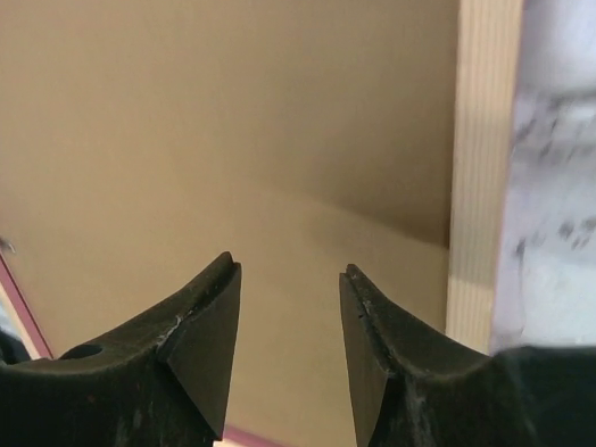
Out of the point at (329, 31) and the point at (162, 232), which is closer in?
Answer: The point at (329, 31).
Out of the point at (408, 47) and the backing board @ (223, 85), which is closer in?
Answer: The point at (408, 47).
Out of the point at (410, 346) and the point at (88, 274), which is closer in?
Answer: The point at (410, 346).
How far does the point at (374, 13) lie from the point of view of this shot? In meters, please.
Answer: 0.142 m.
